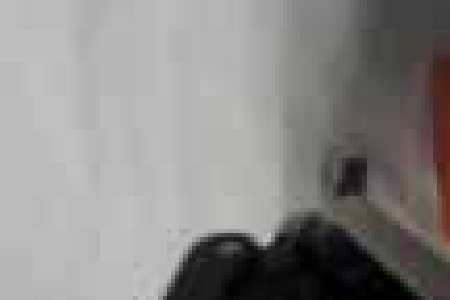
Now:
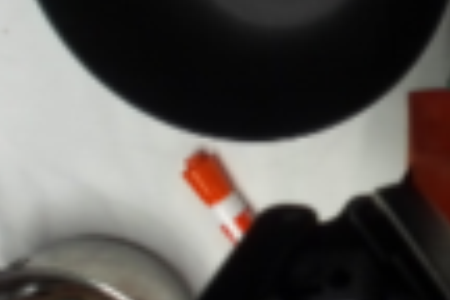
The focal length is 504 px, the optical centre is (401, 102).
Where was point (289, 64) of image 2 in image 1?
out of view
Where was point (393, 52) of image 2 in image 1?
out of view
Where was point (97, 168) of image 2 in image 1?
out of view
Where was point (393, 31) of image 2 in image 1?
out of view
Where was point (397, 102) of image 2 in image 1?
out of view
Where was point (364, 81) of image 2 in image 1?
out of view
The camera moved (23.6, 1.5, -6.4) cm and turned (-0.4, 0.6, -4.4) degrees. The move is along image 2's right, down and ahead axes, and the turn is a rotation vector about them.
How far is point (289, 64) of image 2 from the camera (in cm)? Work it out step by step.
Same point in image 1: out of view, so can't triangulate
Depth ≈ 25.1 cm
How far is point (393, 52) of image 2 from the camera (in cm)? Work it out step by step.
Same point in image 1: out of view, so can't triangulate
Depth ≈ 21.9 cm
